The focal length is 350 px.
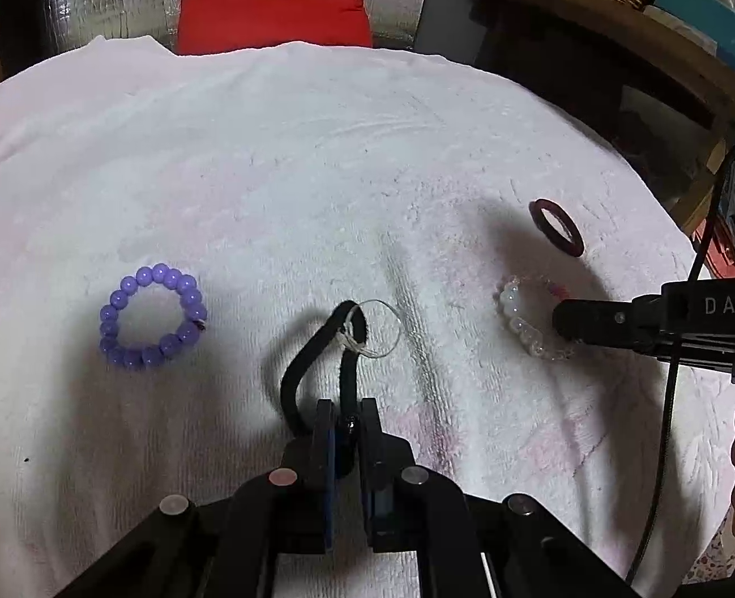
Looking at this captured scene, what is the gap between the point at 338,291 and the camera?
6.21 inches

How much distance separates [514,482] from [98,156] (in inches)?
13.96

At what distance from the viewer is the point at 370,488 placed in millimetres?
75

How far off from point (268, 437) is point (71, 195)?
0.228 m

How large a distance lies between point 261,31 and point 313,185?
1.810 feet

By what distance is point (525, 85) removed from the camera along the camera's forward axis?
0.786 m

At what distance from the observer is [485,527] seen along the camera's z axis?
66 mm

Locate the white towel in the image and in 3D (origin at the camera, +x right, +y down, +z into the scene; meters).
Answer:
(283, 158), at (-0.054, -0.094, 0.214)

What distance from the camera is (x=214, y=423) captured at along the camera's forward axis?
4.52 inches

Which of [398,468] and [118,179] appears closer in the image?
[398,468]

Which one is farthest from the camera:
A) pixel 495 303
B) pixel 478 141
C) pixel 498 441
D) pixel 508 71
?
pixel 508 71

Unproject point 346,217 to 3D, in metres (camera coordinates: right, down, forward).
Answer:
(-0.011, -0.045, 0.187)

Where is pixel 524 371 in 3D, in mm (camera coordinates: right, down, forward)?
(73, 32, 148)

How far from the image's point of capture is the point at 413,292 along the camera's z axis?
6.42 inches

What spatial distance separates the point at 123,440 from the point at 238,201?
0.139 m

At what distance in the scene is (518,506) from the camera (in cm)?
6.6

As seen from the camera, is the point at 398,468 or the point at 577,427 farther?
the point at 577,427

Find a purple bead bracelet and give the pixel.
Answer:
(153,317)

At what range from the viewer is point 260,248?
0.547 ft
